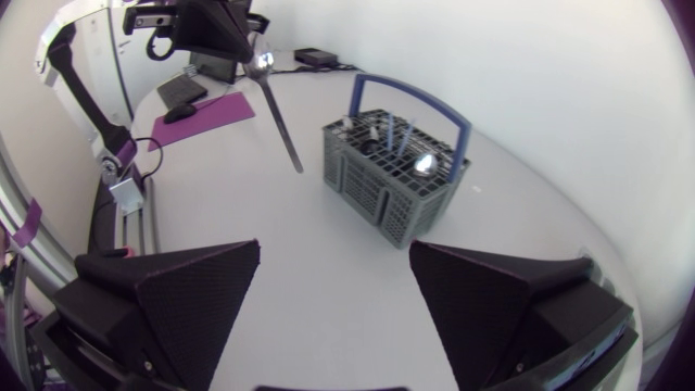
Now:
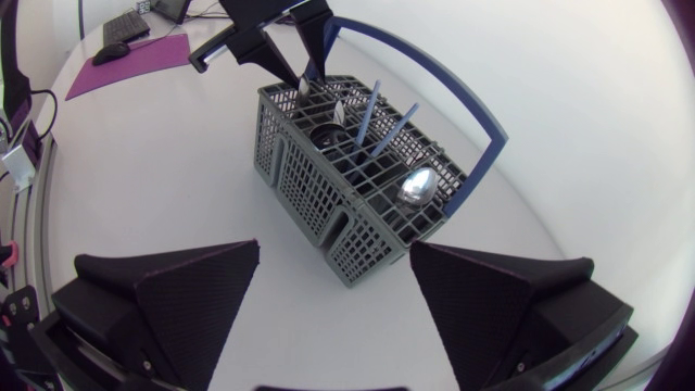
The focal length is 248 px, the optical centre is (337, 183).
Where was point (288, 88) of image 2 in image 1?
[341, 124]
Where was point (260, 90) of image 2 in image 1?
[323, 128]
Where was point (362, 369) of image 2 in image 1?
[413, 305]
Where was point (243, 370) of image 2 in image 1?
[328, 308]
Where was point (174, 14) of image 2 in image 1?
[224, 75]
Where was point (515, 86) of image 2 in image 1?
[514, 84]
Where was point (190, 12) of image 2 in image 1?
[238, 72]
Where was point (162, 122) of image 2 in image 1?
[247, 159]
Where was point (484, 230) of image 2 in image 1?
[506, 207]
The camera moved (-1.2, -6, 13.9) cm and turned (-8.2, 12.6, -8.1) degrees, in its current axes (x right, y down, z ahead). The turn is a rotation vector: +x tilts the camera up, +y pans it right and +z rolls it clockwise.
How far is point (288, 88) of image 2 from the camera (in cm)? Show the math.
Match in image 1: (341, 124)
Lens distortion: small
Corrected for the turn = (341, 124) rotated by (8.2, -12.6, 8.1) degrees = (296, 81)
Parallax in x = 296 - 288 = 8 px, too small to triangulate
Depth ≈ 25.8 cm
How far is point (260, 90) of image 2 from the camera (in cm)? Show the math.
Match in image 1: (323, 128)
Lens distortion: too large to triangulate
Depth ≈ 23.9 cm
